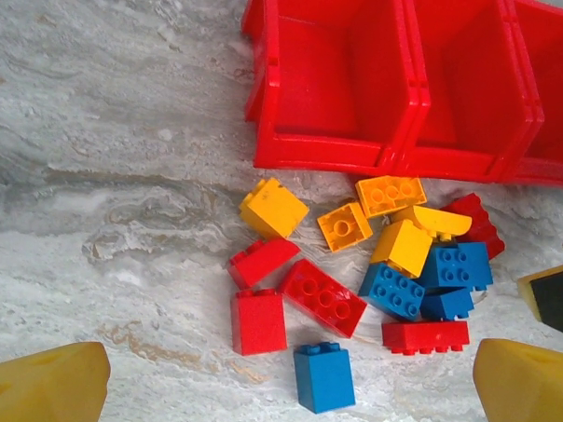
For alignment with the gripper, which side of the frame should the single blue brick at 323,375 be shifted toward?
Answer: Left
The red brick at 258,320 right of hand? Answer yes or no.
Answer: No
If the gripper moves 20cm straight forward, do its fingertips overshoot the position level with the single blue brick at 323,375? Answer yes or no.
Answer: Yes
